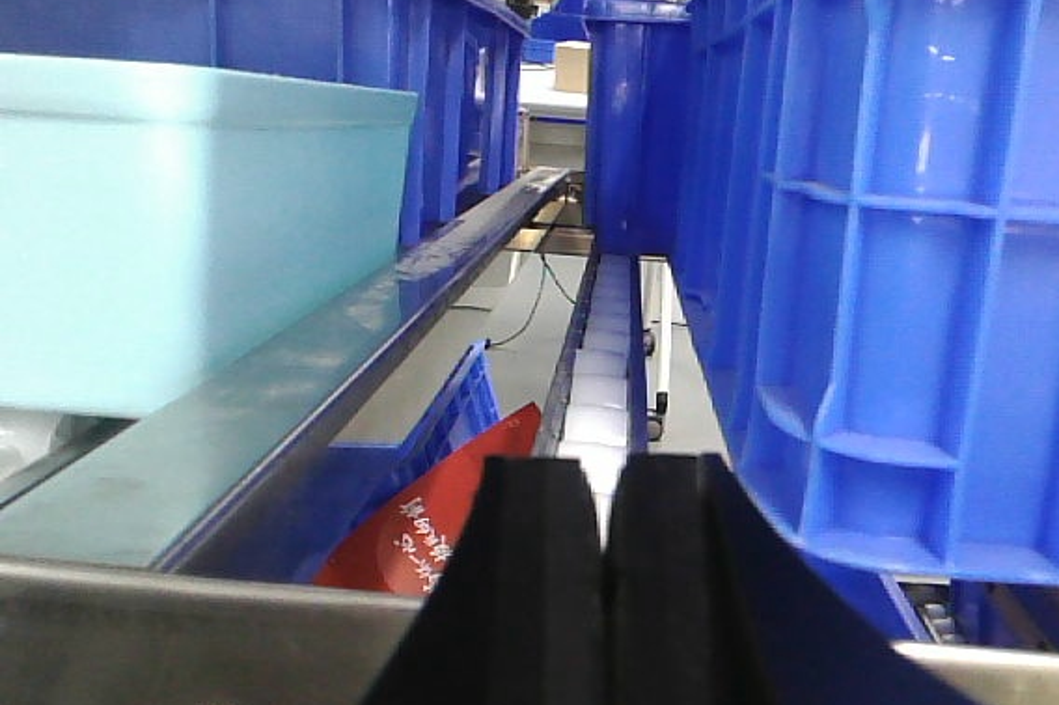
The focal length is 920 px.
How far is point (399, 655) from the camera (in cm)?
7.5
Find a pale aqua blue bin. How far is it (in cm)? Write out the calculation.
Position in the image: (189, 206)
Endpoints: (188, 389), (208, 69)
Apparent size = sqrt((208 - 188)**2 + (389 - 69)**2) = 321 px
Real size ~ 9.0 cm
Distance = focal length * real size / apparent size = 920 * 9.0 / 321 = 25.8 cm
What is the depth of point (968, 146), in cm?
19.2
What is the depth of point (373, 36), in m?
0.472
